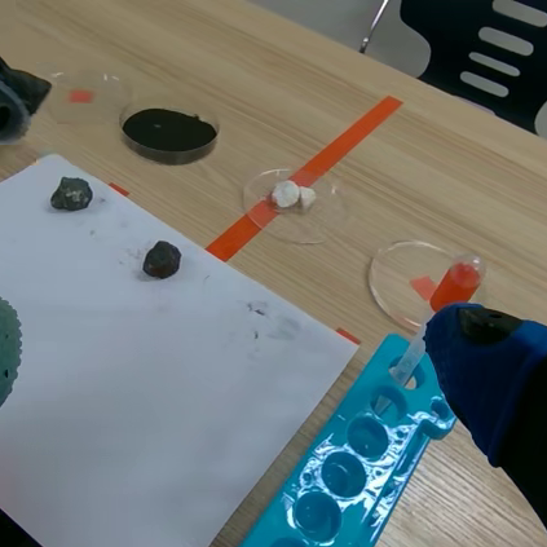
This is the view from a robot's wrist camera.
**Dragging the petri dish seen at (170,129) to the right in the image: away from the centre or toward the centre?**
toward the centre

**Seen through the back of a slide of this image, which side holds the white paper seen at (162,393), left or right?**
right

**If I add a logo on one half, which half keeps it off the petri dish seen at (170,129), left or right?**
right

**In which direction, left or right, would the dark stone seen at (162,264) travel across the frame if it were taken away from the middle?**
left

